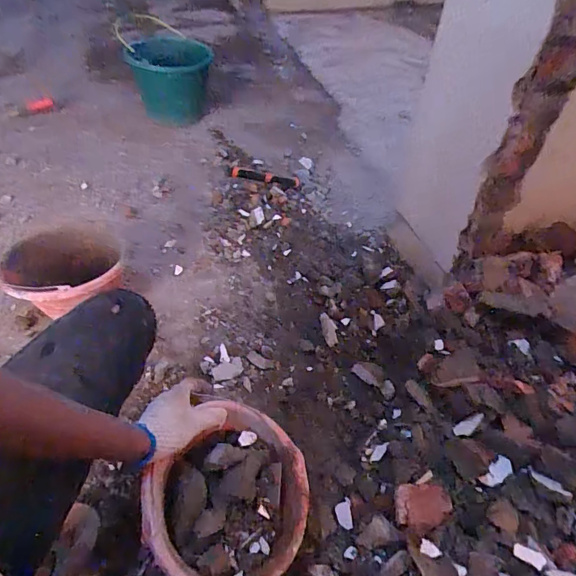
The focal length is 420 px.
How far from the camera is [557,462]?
25.53 inches

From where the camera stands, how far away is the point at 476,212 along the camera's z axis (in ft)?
2.754

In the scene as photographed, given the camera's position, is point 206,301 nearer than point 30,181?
Yes

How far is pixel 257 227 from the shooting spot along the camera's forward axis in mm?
1186

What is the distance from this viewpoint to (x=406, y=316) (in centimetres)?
93.2

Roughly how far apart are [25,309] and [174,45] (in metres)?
0.951

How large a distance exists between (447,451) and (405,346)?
226 mm

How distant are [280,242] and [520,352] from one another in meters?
0.627

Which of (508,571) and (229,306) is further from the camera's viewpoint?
(229,306)

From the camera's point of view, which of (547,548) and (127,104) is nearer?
(547,548)

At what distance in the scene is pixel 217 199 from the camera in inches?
48.76

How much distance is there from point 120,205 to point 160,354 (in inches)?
19.61

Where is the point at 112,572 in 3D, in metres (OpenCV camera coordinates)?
(-0.279, 0.452, 0.678)

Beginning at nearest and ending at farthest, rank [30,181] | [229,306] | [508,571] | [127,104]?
[508,571], [229,306], [30,181], [127,104]

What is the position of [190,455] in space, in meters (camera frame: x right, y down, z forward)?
(-0.147, 0.253, 0.642)

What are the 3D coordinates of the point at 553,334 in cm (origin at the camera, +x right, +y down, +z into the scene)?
(49.4, 8.7, 78.5)

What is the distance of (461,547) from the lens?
2.106 ft

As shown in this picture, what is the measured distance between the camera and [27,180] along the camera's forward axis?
4.036 feet

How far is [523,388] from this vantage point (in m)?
0.734

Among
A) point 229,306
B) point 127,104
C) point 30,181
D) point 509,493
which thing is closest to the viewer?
point 509,493

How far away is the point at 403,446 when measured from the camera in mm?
768

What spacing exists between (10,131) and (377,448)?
1.407 meters

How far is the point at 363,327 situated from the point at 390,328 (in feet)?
0.194
